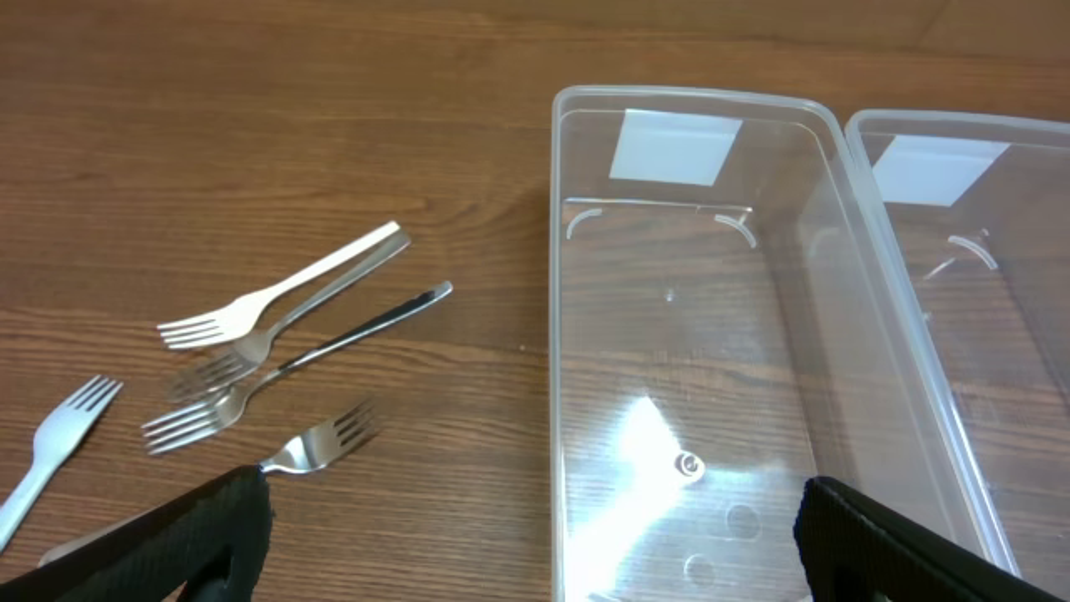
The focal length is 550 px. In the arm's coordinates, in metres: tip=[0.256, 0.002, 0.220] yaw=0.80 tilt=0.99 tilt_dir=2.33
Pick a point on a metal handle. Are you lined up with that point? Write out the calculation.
Metal handle: at (398, 241)
Where the gripper would land if it went straight down: (505, 581)
Offset right in the picture ≈ -0.087 m
Offset up in the picture ≈ 0.221 m
Picture right, in the arm's axes = (cos(yaw), sin(yaw)) = (cos(0.80), sin(0.80)) = (0.697, 0.717)
Picture up, in the arm's axes = (-sin(yaw), cos(yaw)) = (-0.717, 0.697)
Move = offset right × picture right + offset up × picture up = -0.087 × (0.697, 0.717) + 0.221 × (-0.717, 0.697) = (-0.219, 0.092) m
New position = tip + move = (0.256, 0.002) + (-0.219, 0.092) = (0.037, 0.094) m
Length of the move = √((-0.219)² + 0.092²) = 0.238 m
Lined up (within 0.02 m)? 0.238 ≥ 0.02, so no
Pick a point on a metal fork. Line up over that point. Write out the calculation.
Metal fork: at (206, 417)
Where the gripper would land if it went straight down: (505, 581)
Offset right in the picture ≈ -0.184 m
Offset up in the picture ≈ 0.085 m
Picture right, in the arm's axes = (cos(yaw), sin(yaw)) = (cos(0.80), sin(0.80)) = (0.697, 0.717)
Picture up, in the arm's axes = (-sin(yaw), cos(yaw)) = (-0.717, 0.697)
Move = offset right × picture right + offset up × picture up = -0.184 × (0.697, 0.717) + 0.085 × (-0.717, 0.697) = (-0.189, -0.073) m
New position = tip + move = (0.256, 0.002) + (-0.189, -0.073) = (0.067, -0.071) m
Length of the move = √((-0.189)² + (-0.073)²) = 0.203 m
Already lined up (within 0.02 m)? 0.203 ≥ 0.02, so no
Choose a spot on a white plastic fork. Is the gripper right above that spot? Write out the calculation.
White plastic fork: at (224, 325)
Where the gripper would land if it went straight down: (505, 581)
Offset right in the picture ≈ -0.190 m
Offset up in the picture ≈ 0.146 m
Picture right, in the arm's axes = (cos(yaw), sin(yaw)) = (cos(0.80), sin(0.80)) = (0.697, 0.717)
Picture up, in the arm's axes = (-sin(yaw), cos(yaw)) = (-0.717, 0.697)
Move = offset right × picture right + offset up × picture up = -0.190 × (0.697, 0.717) + 0.146 × (-0.717, 0.697) = (-0.237, -0.034) m
New position = tip + move = (0.256, 0.002) + (-0.237, -0.034) = (0.019, -0.032) m
Length of the move = √((-0.237)² + (-0.034)²) = 0.239 m
Lined up (within 0.02 m)? 0.239 ≥ 0.02, so no
